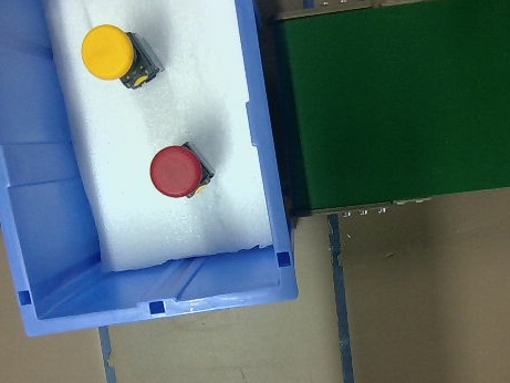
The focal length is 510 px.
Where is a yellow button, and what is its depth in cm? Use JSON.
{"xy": [107, 49], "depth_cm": 36.9}
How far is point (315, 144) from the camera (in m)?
0.416
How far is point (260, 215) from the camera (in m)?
0.445
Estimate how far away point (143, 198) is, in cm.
44.5
